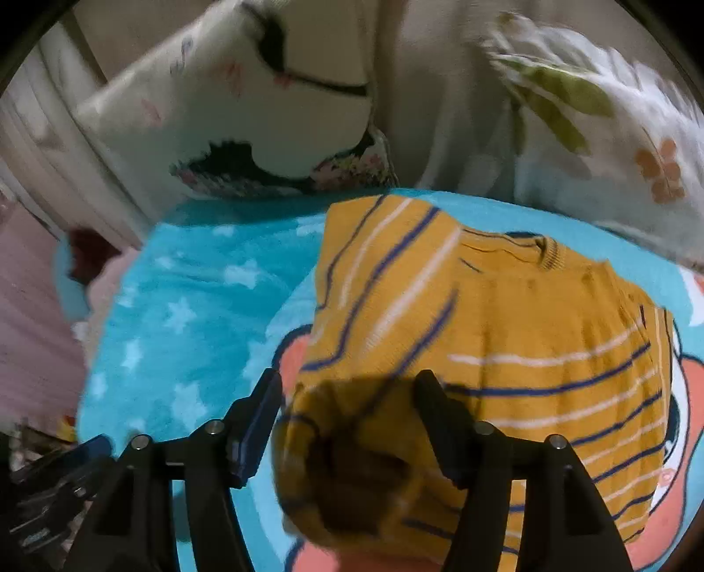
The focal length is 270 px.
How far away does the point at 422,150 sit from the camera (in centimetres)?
28.2

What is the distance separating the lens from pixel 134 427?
233 millimetres

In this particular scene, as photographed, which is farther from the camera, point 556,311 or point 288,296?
point 288,296

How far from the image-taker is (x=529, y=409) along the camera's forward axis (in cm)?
13.2

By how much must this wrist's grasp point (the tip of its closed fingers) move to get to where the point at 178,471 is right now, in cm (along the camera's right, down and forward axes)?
(-5.5, 1.7, -6.8)

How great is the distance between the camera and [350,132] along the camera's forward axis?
21.3 centimetres

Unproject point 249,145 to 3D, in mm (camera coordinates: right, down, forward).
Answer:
(-91, -146, 209)

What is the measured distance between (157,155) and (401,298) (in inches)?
11.98

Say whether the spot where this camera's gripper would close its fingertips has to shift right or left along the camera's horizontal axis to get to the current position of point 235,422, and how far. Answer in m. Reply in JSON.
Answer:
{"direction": "left", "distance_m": 0.039}

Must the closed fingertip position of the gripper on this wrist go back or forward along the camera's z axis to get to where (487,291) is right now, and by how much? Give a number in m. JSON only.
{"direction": "forward", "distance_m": 0.042}

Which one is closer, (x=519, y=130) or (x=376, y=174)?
(x=519, y=130)

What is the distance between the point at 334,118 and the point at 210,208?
27.7 centimetres

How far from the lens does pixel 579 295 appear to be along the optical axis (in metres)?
0.15

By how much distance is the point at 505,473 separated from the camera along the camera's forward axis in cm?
5.2

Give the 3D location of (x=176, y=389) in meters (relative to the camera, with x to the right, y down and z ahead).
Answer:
(-0.186, 0.095, 0.241)

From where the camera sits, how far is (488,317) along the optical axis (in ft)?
0.54

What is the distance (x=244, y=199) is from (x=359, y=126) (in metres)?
0.19

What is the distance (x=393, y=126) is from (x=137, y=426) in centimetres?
47.7

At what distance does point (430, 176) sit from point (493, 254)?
0.529 ft

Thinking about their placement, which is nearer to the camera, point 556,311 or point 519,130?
point 556,311

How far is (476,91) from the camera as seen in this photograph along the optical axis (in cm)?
18.0

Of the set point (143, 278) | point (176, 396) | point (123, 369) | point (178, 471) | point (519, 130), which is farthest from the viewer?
point (143, 278)

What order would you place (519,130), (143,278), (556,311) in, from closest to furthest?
(556,311) → (519,130) → (143,278)

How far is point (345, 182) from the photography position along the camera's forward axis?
11.34 inches

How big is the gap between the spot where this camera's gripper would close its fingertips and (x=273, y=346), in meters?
0.13

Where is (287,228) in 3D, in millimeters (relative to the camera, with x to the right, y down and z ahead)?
(-69, -85, 297)

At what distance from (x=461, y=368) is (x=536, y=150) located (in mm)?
214
